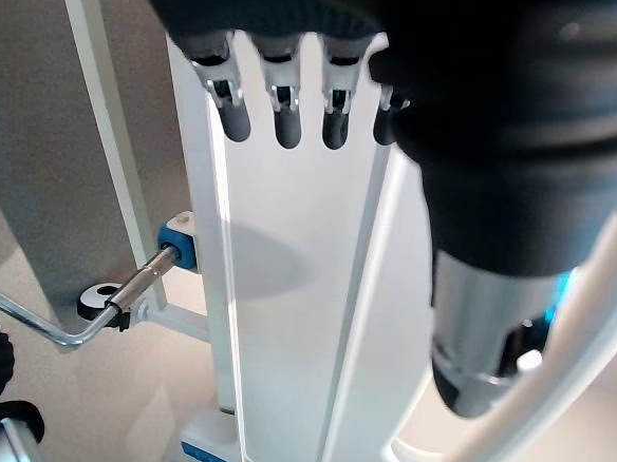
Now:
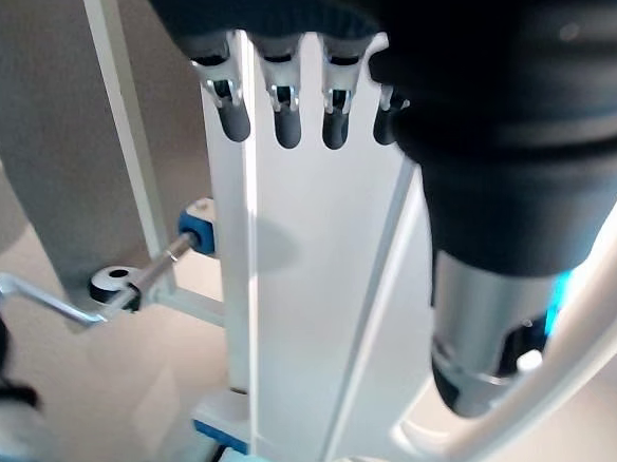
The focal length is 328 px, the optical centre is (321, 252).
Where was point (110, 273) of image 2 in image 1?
[98, 290]
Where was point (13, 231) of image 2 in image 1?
out of view
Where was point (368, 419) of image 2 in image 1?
[358, 437]
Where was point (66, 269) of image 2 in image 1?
[53, 287]
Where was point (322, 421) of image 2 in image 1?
[312, 440]
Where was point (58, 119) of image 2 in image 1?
[46, 135]
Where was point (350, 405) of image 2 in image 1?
[339, 422]
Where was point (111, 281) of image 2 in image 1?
[99, 298]
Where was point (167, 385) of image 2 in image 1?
[161, 406]
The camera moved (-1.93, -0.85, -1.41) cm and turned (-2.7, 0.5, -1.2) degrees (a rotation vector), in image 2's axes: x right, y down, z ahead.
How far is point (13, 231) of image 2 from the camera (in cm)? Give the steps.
Same point in image 1: out of view, so can't triangulate
Estimated depth ≈ 49.6 cm
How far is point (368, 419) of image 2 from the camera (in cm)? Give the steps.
Same point in image 1: (358, 437)
Lens distortion: small
Corrected for the turn = (358, 437) rotated by (2.7, -0.5, 1.2) degrees = (351, 418)
Parallax in x = 351 - 368 = -17 px
Pixels from centre = 351 - 321 = 30 px
Depth = (focal length × move right - pixels from centre × move ahead) / parallax = (328 × (-1.93) - 30 × (-1.41)) / (-17) = (-633.04 - (-42.3)) / (-17) = -590.74 / (-17) = 34.7 cm
